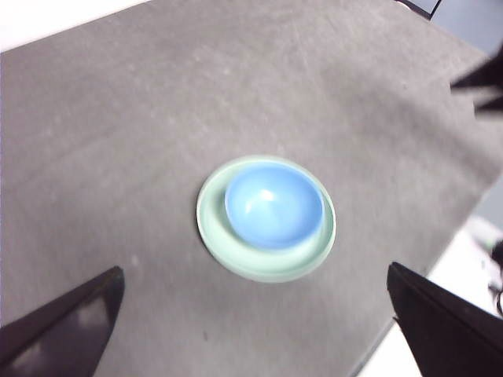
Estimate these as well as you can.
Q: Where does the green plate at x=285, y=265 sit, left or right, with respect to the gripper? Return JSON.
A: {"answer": "right"}
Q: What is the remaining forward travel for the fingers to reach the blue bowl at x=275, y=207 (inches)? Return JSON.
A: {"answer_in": 15.4}
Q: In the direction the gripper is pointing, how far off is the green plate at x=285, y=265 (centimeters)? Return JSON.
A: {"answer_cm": 31.6}
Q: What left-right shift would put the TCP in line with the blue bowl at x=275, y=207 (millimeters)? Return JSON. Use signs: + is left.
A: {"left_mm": -26}
